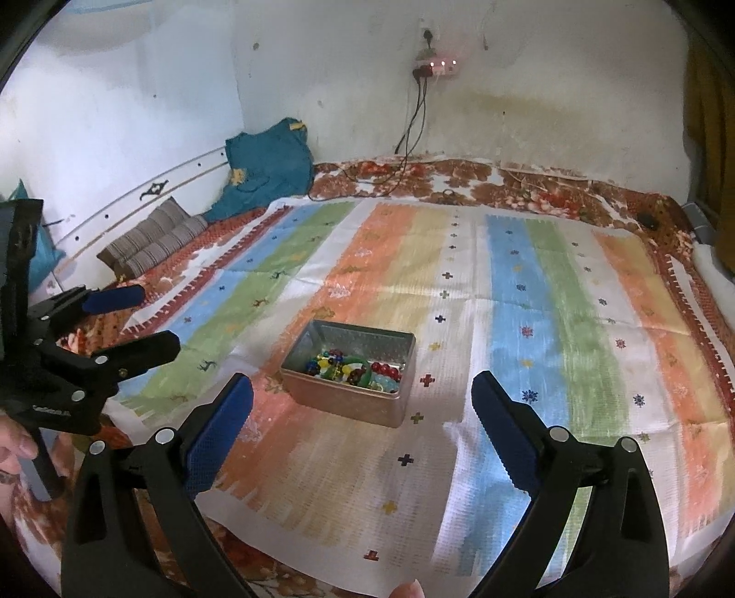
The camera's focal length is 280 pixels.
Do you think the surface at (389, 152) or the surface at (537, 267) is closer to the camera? The surface at (537, 267).
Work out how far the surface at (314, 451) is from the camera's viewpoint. ~28.0 centimeters.
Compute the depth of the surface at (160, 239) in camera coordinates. ~74.3 centimeters.
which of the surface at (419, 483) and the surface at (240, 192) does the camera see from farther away The surface at (240, 192).
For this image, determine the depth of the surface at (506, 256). ~54.8 centimeters.
